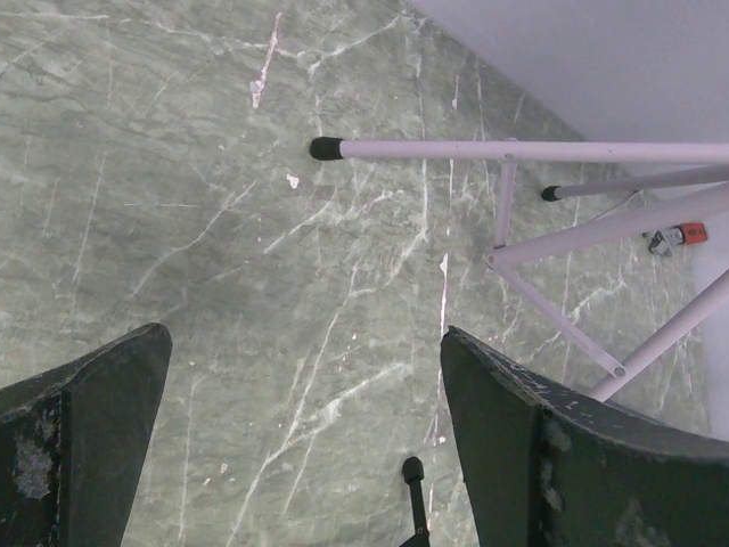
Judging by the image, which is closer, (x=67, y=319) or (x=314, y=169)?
(x=67, y=319)

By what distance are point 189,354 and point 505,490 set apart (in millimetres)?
261

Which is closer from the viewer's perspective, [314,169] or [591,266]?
[314,169]

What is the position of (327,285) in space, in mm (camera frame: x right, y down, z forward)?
(-31, 10, 399)

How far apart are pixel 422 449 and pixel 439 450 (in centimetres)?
2.1

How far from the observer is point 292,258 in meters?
0.383

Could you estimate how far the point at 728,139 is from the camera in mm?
736

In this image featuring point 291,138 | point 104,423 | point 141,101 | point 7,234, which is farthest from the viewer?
point 291,138

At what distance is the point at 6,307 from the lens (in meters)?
0.257

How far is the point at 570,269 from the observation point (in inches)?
25.17

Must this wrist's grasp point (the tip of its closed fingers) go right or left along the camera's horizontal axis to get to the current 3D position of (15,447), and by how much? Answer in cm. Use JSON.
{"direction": "left", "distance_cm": 3.5}

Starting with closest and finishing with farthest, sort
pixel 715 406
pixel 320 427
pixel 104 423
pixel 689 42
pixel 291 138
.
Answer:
pixel 104 423
pixel 320 427
pixel 291 138
pixel 689 42
pixel 715 406

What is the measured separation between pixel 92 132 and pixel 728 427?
39.02 inches

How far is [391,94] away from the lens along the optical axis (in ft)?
1.629

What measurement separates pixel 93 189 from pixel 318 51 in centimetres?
24.7

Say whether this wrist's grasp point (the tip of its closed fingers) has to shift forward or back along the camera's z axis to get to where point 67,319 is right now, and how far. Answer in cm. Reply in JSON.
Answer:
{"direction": "forward", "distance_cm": 12.7}

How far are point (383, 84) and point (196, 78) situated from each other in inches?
7.82

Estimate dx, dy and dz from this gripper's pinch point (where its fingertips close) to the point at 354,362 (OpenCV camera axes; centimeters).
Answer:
(1.0, 5.4, 25.2)

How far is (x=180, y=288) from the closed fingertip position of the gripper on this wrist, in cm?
20.4

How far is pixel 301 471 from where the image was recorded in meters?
0.351

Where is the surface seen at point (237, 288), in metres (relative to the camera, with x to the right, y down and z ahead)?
(-0.092, 0.011, 0.348)

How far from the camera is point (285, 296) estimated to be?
0.372 meters

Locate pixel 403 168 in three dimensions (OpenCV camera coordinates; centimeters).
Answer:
(3.7, -10.3, 48.5)

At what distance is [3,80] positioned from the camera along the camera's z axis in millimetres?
279

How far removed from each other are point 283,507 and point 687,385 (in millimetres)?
705

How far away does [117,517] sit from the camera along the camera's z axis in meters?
0.109

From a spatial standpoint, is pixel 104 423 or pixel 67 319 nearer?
pixel 104 423
